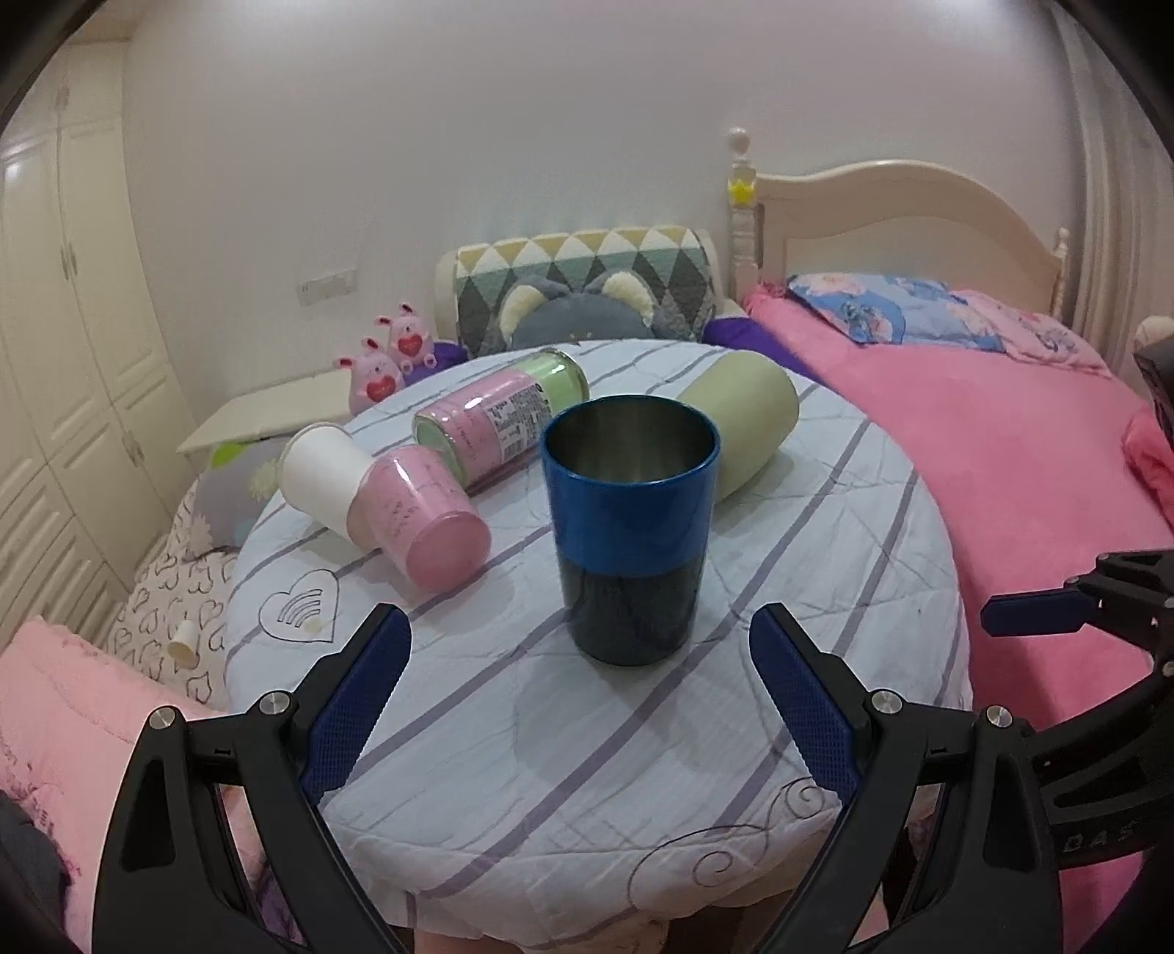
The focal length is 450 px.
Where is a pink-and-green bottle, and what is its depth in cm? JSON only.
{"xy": [499, 414], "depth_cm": 31.2}
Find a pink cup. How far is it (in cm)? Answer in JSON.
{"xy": [425, 514], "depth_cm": 22.4}
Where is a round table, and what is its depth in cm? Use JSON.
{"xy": [844, 558], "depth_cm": 22.8}
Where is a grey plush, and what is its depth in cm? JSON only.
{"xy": [580, 308], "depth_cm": 96.4}
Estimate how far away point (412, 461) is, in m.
0.250
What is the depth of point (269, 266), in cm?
115.2
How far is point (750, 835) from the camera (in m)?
0.126
